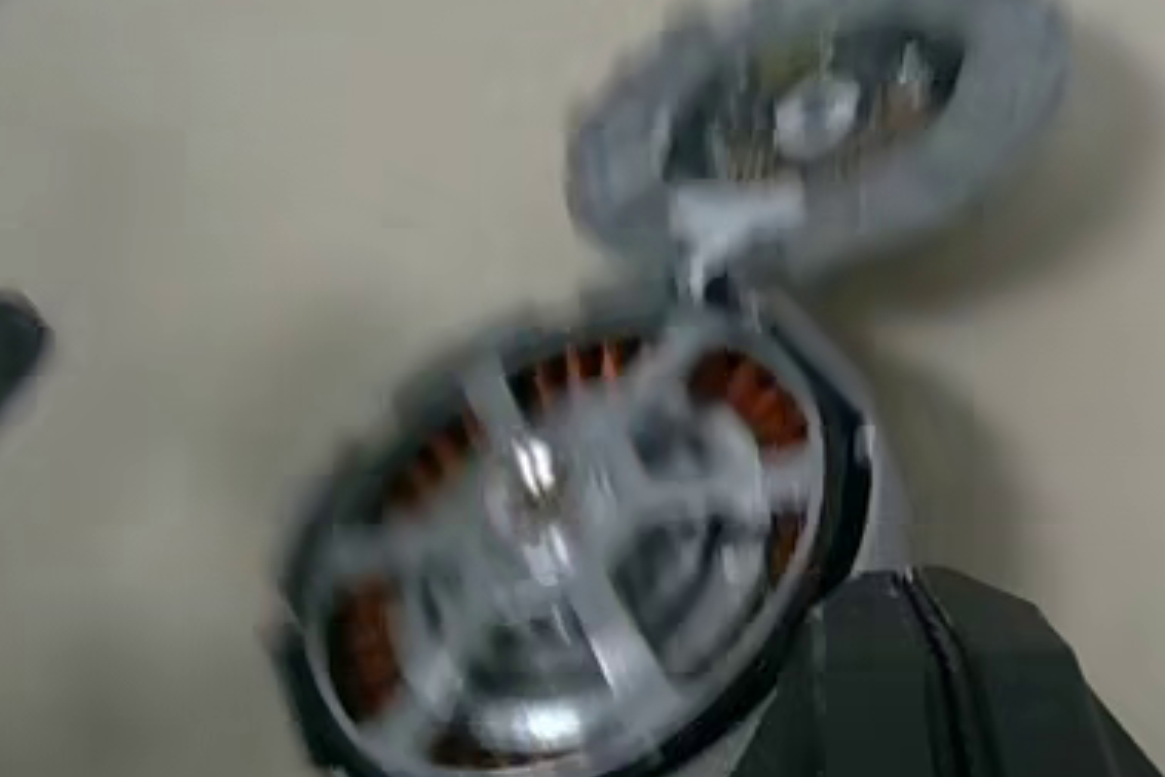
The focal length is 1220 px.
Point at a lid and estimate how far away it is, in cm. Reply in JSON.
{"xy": [809, 127], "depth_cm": 22.2}
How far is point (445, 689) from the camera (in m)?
0.173
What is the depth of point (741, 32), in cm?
24.3
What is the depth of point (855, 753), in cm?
6.9
